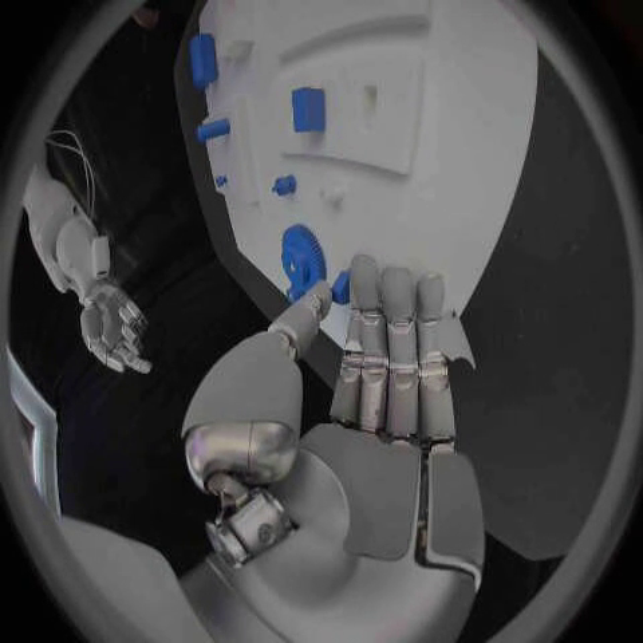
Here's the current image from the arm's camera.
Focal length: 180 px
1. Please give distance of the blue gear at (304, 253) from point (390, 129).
I'd say 10.7 cm.
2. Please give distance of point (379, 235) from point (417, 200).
I'd say 3.3 cm.
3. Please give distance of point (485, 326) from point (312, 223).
I'd say 14.8 cm.
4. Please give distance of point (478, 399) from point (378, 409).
I'd say 9.8 cm.
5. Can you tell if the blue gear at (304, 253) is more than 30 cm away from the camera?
No.
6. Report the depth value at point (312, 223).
Approximately 15.4 cm.
